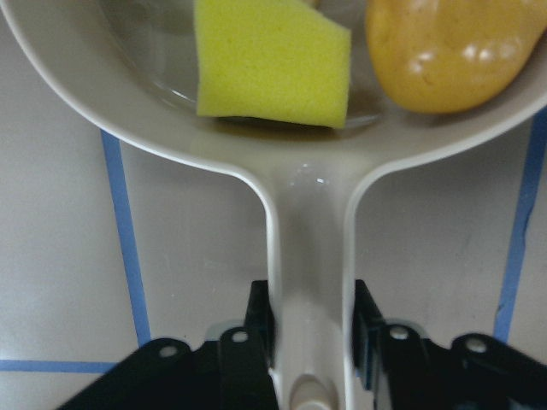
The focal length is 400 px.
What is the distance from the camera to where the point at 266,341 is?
5.15 inches

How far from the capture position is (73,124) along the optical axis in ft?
0.741

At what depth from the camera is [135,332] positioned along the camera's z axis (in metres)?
0.269

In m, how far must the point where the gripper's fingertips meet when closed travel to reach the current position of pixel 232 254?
0.099

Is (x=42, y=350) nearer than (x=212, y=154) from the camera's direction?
No

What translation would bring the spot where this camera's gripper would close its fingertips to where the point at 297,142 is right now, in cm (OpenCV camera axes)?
(-0.4, -6.5, 1.0)

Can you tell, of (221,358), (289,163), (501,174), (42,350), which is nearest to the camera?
(221,358)

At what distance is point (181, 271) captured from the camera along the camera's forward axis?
253mm

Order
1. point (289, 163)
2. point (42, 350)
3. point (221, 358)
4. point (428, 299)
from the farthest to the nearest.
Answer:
point (42, 350), point (428, 299), point (289, 163), point (221, 358)

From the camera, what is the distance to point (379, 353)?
0.339 feet

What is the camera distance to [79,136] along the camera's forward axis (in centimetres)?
22.8

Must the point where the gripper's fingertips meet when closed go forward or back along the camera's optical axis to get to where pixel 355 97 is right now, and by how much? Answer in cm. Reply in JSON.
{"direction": "forward", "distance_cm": 2.4}

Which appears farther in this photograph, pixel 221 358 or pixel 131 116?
pixel 131 116

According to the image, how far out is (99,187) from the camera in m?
0.237

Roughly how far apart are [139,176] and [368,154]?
5.73 inches

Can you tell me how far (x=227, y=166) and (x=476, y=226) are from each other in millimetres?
169

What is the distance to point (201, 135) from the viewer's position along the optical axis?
0.540ft

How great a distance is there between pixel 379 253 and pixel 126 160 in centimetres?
16.0

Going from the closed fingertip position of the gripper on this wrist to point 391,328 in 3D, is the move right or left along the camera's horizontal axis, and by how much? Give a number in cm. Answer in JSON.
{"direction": "right", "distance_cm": 2.0}

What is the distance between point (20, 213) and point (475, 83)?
0.255 metres

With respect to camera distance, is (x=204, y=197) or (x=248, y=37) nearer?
(x=248, y=37)

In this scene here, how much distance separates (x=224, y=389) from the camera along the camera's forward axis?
83 millimetres

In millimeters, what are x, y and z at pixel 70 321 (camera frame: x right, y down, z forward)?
(-141, 79, 268)

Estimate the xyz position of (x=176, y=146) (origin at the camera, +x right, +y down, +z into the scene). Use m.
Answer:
(-0.037, -0.021, 0.143)

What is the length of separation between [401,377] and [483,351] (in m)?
0.030

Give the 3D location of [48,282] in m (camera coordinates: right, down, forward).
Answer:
(-0.151, 0.051, 0.259)

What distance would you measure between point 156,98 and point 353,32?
9.3 centimetres
